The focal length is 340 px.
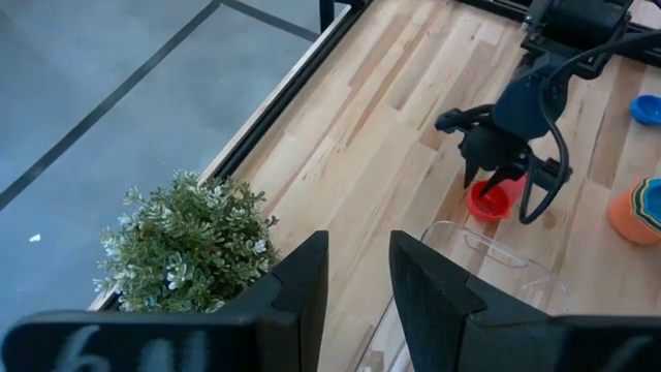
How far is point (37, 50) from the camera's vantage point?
1910 mm

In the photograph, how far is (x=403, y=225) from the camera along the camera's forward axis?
1.676 feet

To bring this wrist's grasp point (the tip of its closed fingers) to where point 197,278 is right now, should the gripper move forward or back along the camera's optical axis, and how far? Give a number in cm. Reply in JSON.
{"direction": "forward", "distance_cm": 17.4}

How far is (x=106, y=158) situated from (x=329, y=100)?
4.742ft

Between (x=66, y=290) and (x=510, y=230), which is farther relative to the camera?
(x=66, y=290)

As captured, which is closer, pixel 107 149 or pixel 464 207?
pixel 464 207

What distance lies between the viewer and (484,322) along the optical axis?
0.055 metres

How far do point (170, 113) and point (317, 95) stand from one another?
52.84 inches

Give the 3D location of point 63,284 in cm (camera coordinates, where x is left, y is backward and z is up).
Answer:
(108.7, -133.8, -38.7)

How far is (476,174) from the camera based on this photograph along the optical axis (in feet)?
1.772

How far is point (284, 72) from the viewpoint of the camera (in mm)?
1775

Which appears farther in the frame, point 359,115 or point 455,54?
point 455,54

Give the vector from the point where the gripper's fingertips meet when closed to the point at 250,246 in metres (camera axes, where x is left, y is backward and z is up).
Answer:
(0.086, -0.199, -0.034)

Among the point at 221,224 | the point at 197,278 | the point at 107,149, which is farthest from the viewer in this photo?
the point at 107,149

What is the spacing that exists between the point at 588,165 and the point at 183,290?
2.038 feet

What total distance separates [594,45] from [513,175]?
6.57 inches

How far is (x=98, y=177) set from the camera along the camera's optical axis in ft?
5.059

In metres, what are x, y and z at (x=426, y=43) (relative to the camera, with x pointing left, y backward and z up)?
(-0.190, -0.674, 0.294)

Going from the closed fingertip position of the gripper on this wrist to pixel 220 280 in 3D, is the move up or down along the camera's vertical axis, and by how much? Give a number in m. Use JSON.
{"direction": "down", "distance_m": 0.065}

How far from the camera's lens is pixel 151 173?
1542mm

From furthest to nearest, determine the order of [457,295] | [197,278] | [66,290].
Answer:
1. [66,290]
2. [197,278]
3. [457,295]

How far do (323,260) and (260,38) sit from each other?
2.052 metres

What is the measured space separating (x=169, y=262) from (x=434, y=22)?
0.687 m

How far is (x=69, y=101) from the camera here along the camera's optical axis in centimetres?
174.3

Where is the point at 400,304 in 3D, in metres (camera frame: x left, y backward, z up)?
(-0.019, -0.095, -0.033)

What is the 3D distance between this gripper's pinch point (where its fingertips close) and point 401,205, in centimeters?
42.7

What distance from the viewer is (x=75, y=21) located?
2.009 metres
